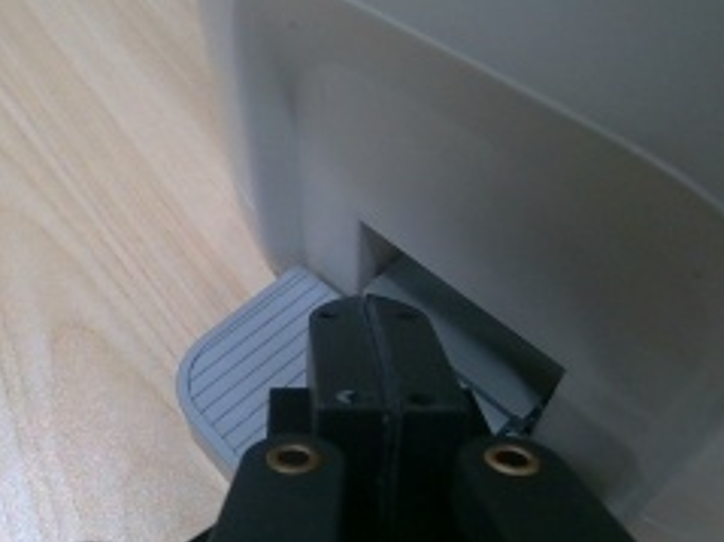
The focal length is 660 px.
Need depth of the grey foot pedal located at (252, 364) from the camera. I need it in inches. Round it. 5
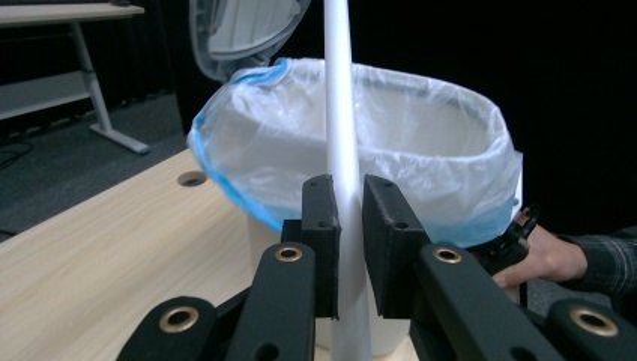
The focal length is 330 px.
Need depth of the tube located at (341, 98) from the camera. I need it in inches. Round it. 6
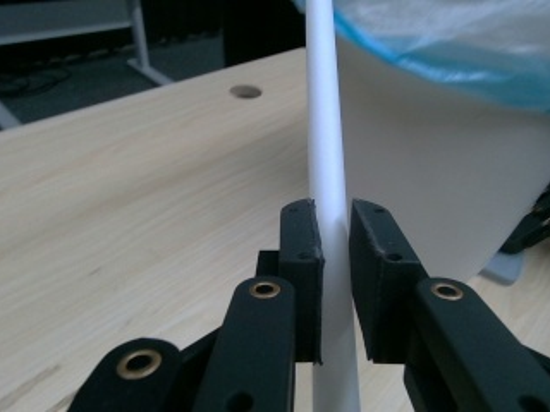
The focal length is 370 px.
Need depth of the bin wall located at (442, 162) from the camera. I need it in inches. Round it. 10
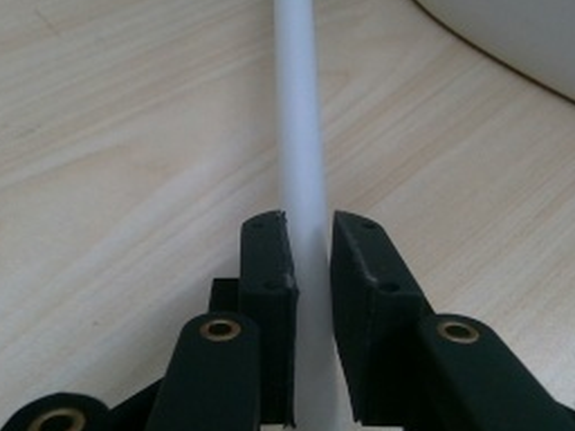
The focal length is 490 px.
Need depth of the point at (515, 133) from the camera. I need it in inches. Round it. 7
